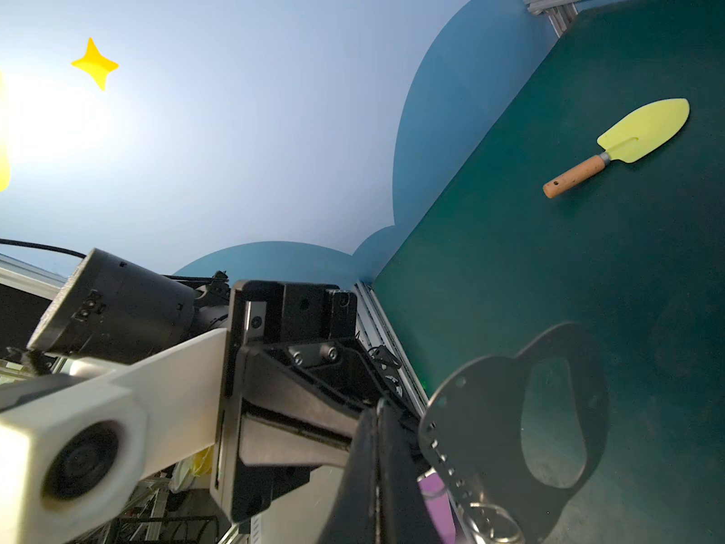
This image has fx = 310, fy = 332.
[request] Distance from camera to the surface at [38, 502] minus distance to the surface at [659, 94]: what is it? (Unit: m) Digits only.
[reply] -0.316
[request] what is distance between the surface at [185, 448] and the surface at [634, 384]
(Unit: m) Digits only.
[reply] 0.399
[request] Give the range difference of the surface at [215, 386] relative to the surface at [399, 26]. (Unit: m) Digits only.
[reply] -0.406
